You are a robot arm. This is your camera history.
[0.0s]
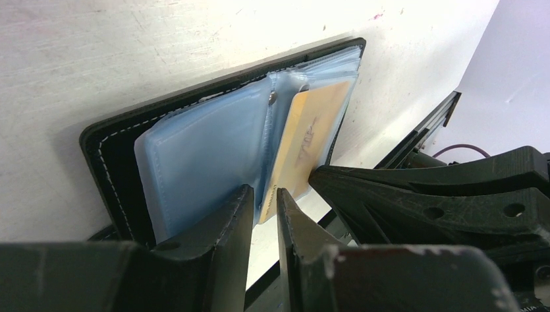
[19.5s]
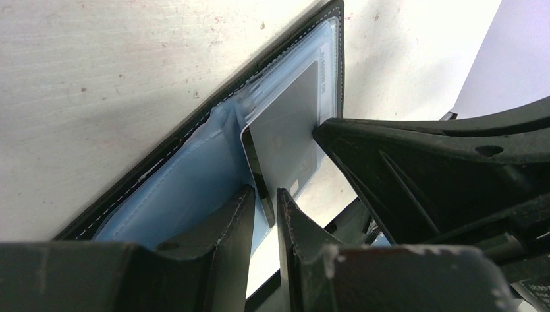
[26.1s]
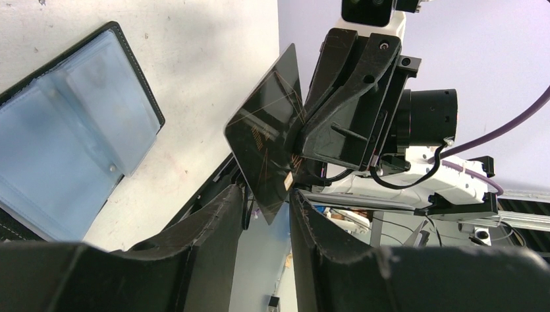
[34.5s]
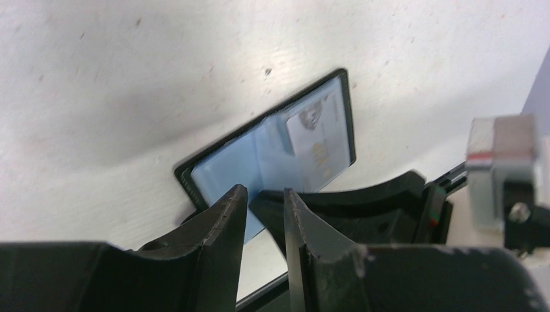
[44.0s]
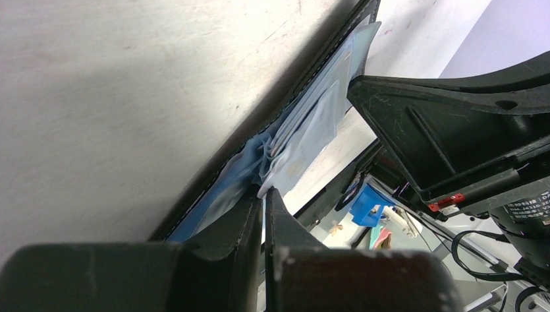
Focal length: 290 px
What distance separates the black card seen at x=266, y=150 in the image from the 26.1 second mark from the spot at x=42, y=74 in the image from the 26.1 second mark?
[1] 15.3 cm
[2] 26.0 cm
[1]
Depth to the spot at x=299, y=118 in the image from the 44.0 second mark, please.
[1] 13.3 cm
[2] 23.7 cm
[1]
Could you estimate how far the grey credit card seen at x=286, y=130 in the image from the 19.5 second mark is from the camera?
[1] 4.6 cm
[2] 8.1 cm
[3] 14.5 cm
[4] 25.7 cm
[3]
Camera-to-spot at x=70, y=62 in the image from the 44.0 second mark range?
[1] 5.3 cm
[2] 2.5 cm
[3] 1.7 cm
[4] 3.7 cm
[1]
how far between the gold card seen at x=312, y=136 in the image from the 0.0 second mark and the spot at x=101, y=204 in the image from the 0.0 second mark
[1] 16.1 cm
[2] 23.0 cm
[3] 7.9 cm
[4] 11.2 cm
[4]
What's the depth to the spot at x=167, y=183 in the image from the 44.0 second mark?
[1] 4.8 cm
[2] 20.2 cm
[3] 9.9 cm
[3]
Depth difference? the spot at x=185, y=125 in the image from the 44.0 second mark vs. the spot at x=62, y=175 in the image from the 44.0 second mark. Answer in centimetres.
2.3 cm.
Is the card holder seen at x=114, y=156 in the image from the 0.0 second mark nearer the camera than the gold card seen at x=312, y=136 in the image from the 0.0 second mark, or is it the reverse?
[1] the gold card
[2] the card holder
[2]
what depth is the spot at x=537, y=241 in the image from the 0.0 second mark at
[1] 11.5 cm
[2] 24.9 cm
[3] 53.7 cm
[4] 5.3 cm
[1]
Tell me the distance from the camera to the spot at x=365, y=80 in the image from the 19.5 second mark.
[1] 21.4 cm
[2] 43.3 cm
[1]
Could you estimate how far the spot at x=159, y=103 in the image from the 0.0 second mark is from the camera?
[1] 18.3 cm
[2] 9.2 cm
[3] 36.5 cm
[2]
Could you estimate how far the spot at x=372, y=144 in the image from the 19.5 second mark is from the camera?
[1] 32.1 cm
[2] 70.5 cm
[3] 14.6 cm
[3]
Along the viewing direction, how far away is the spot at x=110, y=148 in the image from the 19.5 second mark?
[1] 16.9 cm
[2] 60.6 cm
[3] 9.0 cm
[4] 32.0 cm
[3]
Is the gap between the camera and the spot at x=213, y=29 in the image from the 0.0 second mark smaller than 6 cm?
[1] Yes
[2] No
[2]
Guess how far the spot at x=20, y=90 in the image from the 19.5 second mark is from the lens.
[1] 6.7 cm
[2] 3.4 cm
[1]
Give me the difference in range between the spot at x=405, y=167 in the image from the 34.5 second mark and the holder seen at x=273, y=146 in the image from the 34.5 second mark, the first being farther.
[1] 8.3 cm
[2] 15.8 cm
[2]
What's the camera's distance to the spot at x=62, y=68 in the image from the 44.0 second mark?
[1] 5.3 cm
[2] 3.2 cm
[1]
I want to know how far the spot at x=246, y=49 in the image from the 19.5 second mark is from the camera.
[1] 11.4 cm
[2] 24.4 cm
[1]
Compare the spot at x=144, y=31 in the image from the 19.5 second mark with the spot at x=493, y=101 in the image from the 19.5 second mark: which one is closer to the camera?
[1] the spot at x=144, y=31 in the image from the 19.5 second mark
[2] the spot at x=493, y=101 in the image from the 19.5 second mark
[1]
